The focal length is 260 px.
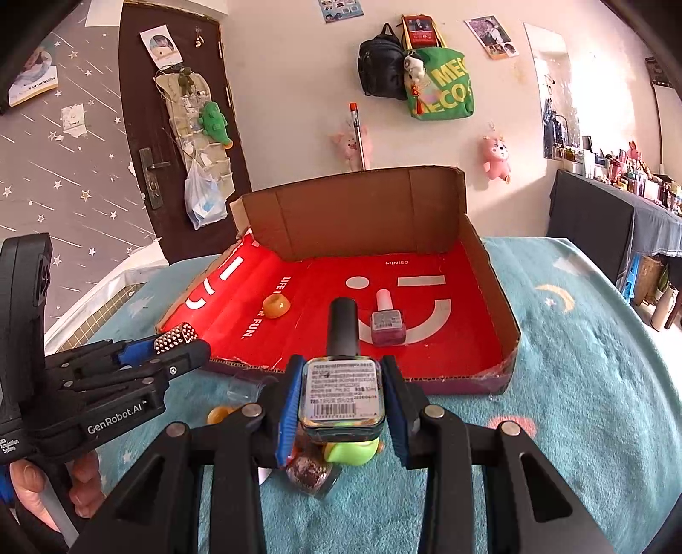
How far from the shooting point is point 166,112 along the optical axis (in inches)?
28.16

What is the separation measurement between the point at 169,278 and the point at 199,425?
1.543 ft

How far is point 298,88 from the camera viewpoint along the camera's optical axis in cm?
106.0

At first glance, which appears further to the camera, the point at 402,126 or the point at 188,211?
the point at 402,126

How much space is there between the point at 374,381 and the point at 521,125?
1579 millimetres

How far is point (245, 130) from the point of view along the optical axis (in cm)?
124.5

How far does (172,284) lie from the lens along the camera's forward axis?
506 mm

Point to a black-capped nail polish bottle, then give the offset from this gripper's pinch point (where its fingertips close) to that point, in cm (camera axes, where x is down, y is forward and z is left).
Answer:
(341, 379), offset (-0.2, -2.5, 0.1)

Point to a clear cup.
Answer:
[245, 388]

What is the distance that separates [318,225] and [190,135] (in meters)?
0.991

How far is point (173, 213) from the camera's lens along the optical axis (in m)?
0.884

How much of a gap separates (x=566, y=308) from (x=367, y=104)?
51.27 inches

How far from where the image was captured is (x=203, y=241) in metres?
1.081

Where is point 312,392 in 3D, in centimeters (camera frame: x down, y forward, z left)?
(3.9, 10.0, 1.2)

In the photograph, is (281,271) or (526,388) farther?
(281,271)

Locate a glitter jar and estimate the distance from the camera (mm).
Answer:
[308,473], 142 mm

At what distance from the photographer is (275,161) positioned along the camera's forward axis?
1.345m

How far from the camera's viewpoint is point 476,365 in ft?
0.672

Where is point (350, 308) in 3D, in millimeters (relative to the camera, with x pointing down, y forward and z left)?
(7, 145, -5)

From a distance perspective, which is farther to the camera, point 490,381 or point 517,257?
point 517,257
